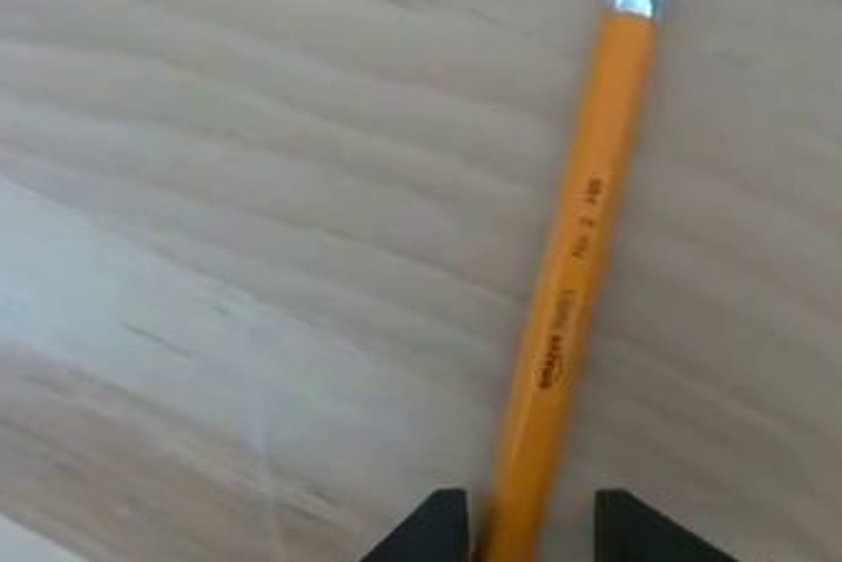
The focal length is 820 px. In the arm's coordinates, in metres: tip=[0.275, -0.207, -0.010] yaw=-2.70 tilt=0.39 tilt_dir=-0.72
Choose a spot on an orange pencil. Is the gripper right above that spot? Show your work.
Orange pencil: pixel (611, 107)
Where the gripper would land: (533, 530)
Gap right in the image ≈ 0.010 m
Gap up in the image ≈ 0.053 m
Image right, in the arm's axes = (cos(yaw), sin(yaw)) = (cos(-2.70), sin(-2.70)) = (-0.904, -0.427)
Image up, in the arm's axes = (-sin(yaw), cos(yaw)) = (0.427, -0.904)
Move = gap right · image right + gap up · image up = 0.010 · (-0.904, -0.427) + 0.053 · (0.427, -0.904) = (0.014, -0.052) m
Target = tip + move = (0.275, -0.207) + (0.014, -0.052) = (0.289, -0.259) m
Length of the move = √(0.014² + (-0.052)²) = 0.054 m
Lined up (within 0.02 m)? 0.054 ≥ 0.02, so no
